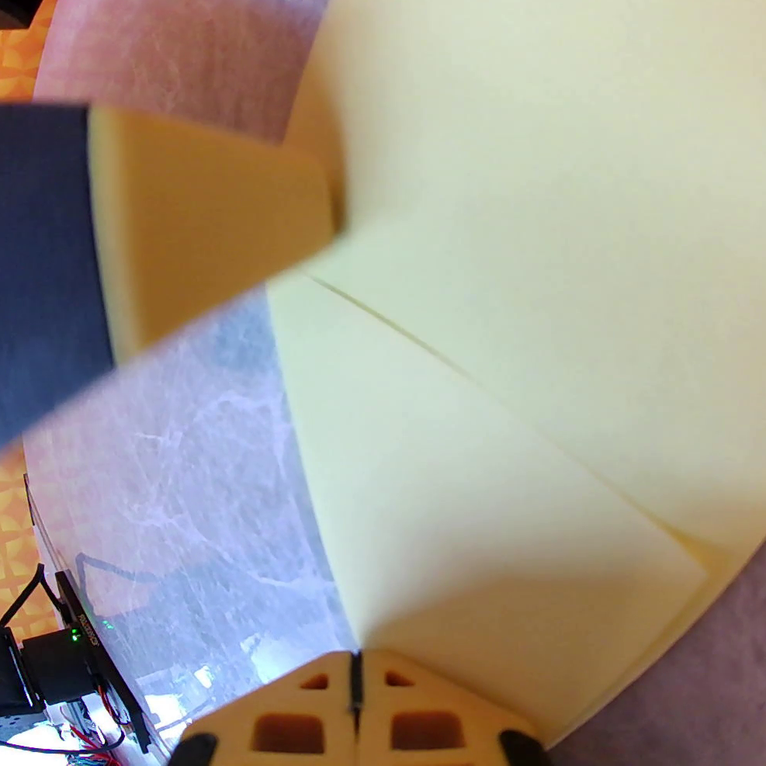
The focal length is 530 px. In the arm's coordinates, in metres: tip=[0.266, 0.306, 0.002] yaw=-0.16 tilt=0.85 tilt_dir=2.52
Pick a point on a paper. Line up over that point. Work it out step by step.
Paper: at (483, 557)
Going straight down, the gripper lands at: (371, 650)
Offset right in the picture ≈ 0.023 m
Offset up in the picture ≈ 0.028 m
Picture right, in the arm's axes = (cos(yaw), sin(yaw)) = (cos(-0.16), sin(-0.16)) = (0.987, -0.159)
Picture up, in the arm's axes = (-sin(yaw), cos(yaw)) = (0.159, 0.987)
Move = offset right · picture right + offset up · picture up = 0.023 · (0.987, -0.159) + 0.028 · (0.159, 0.987) = (0.027, 0.024) m
New position = tip + move = (0.266, 0.306) + (0.027, 0.024) = (0.293, 0.330) m
Distance to move = √(0.027² + 0.024²) = 0.036 m
Lined up before the move (within 0.02 m)? 0.036 ≥ 0.02, so no
